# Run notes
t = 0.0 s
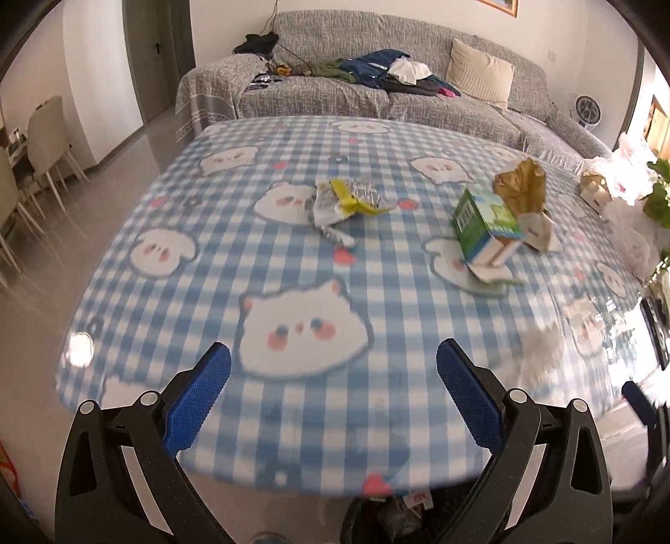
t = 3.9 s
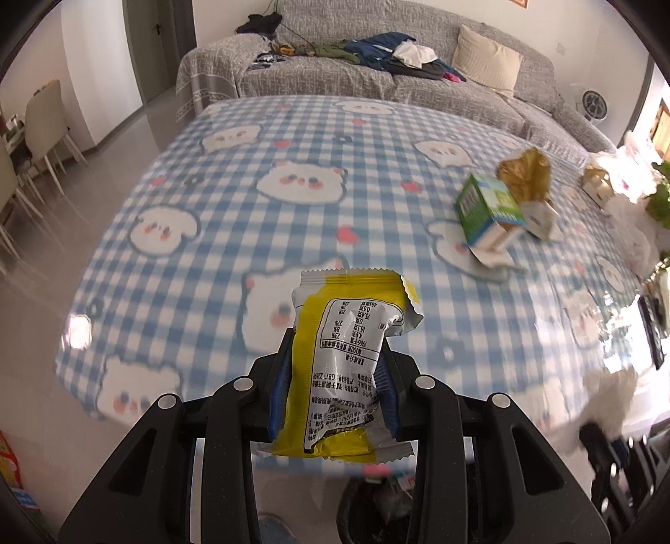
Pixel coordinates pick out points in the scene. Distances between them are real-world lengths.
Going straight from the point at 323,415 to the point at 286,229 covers 19.0 cm.
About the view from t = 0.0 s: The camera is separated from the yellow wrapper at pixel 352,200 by 24.4 cm.
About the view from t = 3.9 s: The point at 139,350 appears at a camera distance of 16.8 cm.
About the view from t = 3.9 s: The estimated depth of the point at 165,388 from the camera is 15.5 cm.
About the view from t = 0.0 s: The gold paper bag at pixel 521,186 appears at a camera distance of 31.2 cm.
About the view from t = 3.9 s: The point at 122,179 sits 129.0 cm from the camera.
